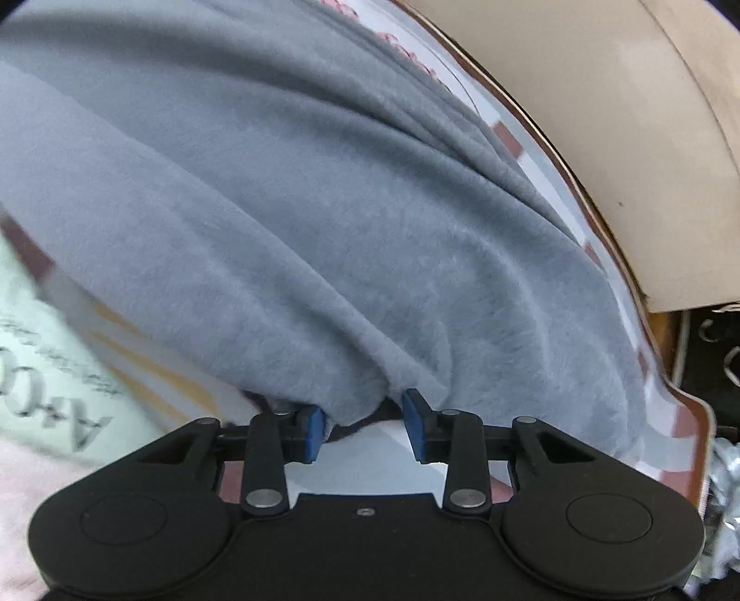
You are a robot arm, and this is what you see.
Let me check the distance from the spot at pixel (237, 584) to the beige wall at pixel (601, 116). ~43.3 cm
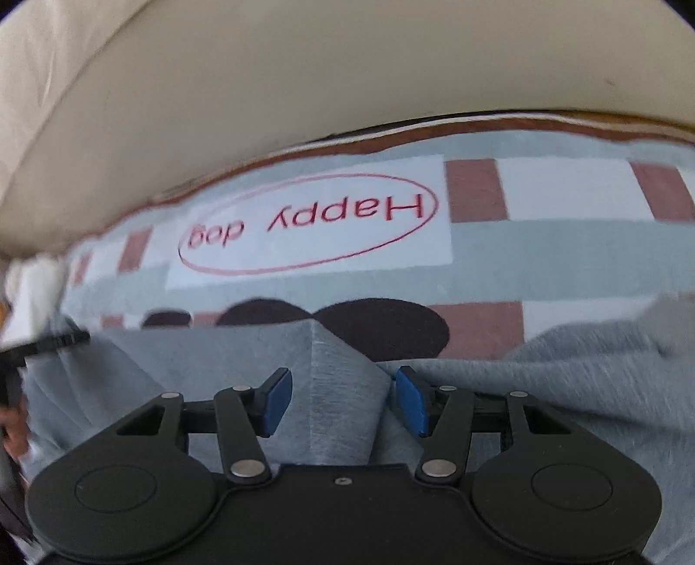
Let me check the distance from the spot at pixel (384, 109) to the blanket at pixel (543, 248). ~19.8 cm
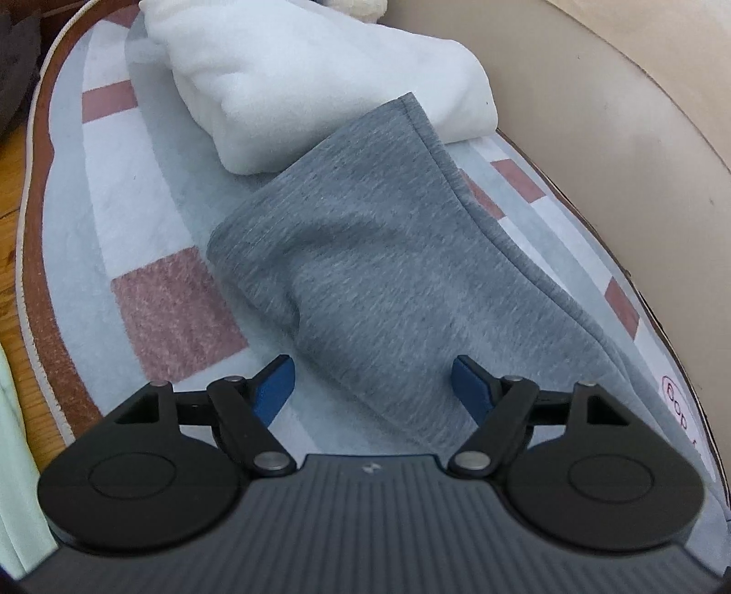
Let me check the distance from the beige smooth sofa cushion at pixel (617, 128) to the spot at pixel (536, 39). ~17.1 cm
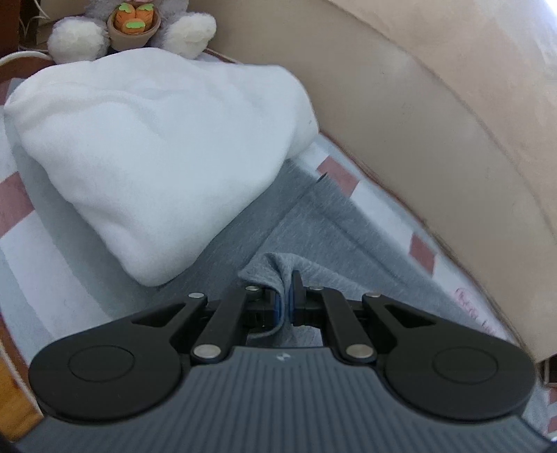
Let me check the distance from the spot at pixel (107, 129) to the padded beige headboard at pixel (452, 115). ~43.3 cm
